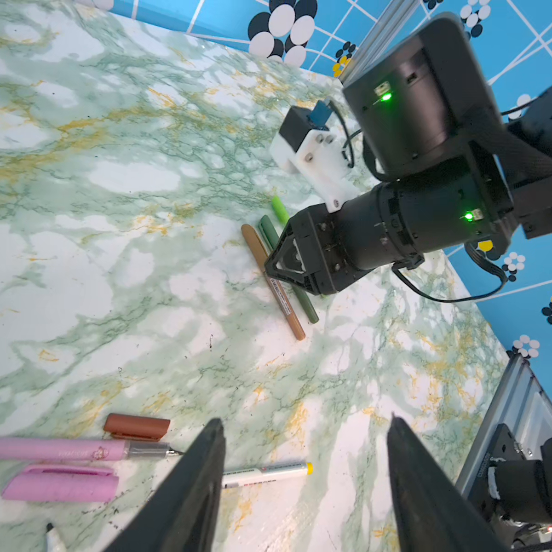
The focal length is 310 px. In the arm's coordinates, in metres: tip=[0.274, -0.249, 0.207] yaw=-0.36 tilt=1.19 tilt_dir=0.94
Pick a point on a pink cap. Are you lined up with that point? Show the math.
Pink cap: at (44, 481)
Where the gripper would land if it went straight down: (148, 474)
Error right in the picture ≈ -0.059 m
Error up in the picture ≈ -0.005 m
Picture right, in the arm's axes = (cos(yaw), sin(yaw)) = (cos(-0.36), sin(-0.36)) = (0.936, -0.352)
Picture up, in the arm's axes = (-sin(yaw), cos(yaw)) = (0.352, 0.936)
Move = error right × picture right + error up × picture up = -0.059 × (0.936, -0.352) + (-0.005) × (0.352, 0.936) = (-0.057, 0.016) m
New position = tip + move = (0.274, -0.249) + (-0.057, 0.016) = (0.217, -0.233) m
Distance to move = √((-0.057)² + 0.016²) = 0.059 m
Lined up (within 0.02 m)? 0.059 ≥ 0.02, so no
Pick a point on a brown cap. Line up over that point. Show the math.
Brown cap: at (140, 428)
Where the gripper would land if it went straight down: (148, 474)
Error right in the picture ≈ -0.015 m
Error up in the picture ≈ 0.024 m
Picture right, in the arm's axes = (cos(yaw), sin(yaw)) = (cos(-0.36), sin(-0.36)) = (0.936, -0.352)
Picture up, in the arm's axes = (-sin(yaw), cos(yaw)) = (0.352, 0.936)
Move = error right × picture right + error up × picture up = -0.015 × (0.936, -0.352) + 0.024 × (0.352, 0.936) = (-0.006, 0.028) m
New position = tip + move = (0.274, -0.249) + (-0.006, 0.028) = (0.268, -0.221) m
Distance to move = √((-0.006)² + 0.028²) = 0.029 m
Lined up before the move (within 0.02 m)? 0.029 ≥ 0.02, so no
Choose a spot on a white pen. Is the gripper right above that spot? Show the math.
White pen: at (253, 476)
Where the gripper would land if it went straight down: (148, 474)
Error right in the picture ≈ 0.079 m
Error up in the picture ≈ 0.001 m
Picture right, in the arm's axes = (cos(yaw), sin(yaw)) = (cos(-0.36), sin(-0.36)) = (0.936, -0.352)
Picture up, in the arm's axes = (-sin(yaw), cos(yaw)) = (0.352, 0.936)
Move = error right × picture right + error up × picture up = 0.079 × (0.936, -0.352) + 0.001 × (0.352, 0.936) = (0.074, -0.027) m
New position = tip + move = (0.274, -0.249) + (0.074, -0.027) = (0.348, -0.276) m
Distance to move = √(0.074² + (-0.027)²) = 0.079 m
Lined up (within 0.02 m)? 0.079 ≥ 0.02, so no
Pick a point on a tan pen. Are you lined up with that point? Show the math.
Tan pen: at (250, 234)
Where the gripper would land if it went straight down: (148, 474)
Error right in the picture ≈ 0.047 m
Error up in the picture ≈ 0.219 m
Picture right, in the arm's axes = (cos(yaw), sin(yaw)) = (cos(-0.36), sin(-0.36)) = (0.936, -0.352)
Picture up, in the arm's axes = (-sin(yaw), cos(yaw)) = (0.352, 0.936)
Move = error right × picture right + error up × picture up = 0.047 × (0.936, -0.352) + 0.219 × (0.352, 0.936) = (0.121, 0.188) m
New position = tip + move = (0.274, -0.249) + (0.121, 0.188) = (0.395, -0.061) m
Distance to move = √(0.121² + 0.188²) = 0.224 m
Lined up (within 0.02 m)? 0.224 ≥ 0.02, so no
